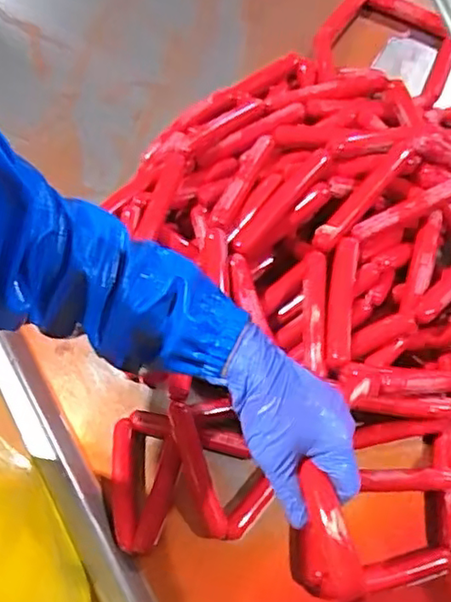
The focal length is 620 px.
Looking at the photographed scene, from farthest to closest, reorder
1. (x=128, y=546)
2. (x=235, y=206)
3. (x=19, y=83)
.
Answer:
1. (x=19, y=83)
2. (x=235, y=206)
3. (x=128, y=546)

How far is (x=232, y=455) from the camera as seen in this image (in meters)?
0.652

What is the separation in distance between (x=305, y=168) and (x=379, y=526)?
396 millimetres

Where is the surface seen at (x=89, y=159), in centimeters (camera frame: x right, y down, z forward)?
(-19.0, -19.1, 90.2)

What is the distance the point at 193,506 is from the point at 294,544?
0.108 metres

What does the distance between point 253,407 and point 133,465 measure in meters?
0.226

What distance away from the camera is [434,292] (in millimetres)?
673

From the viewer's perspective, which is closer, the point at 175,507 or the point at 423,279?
the point at 175,507

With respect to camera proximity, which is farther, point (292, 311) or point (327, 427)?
point (292, 311)

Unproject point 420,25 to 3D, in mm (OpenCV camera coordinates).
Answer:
(282, -392, 1019)

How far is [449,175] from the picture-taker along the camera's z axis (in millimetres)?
736

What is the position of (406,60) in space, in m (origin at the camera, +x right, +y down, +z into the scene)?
(0.252, -0.330, 0.972)

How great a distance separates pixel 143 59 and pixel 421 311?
578 millimetres

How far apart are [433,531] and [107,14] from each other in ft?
2.810

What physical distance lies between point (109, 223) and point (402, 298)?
1.151ft

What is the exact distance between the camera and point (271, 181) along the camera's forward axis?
0.731m

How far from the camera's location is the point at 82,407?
0.673 metres

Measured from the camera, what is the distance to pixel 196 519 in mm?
614

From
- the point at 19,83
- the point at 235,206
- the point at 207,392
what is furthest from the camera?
the point at 19,83

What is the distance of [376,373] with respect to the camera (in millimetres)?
620

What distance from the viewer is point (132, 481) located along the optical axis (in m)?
0.615

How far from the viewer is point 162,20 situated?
3.400 feet
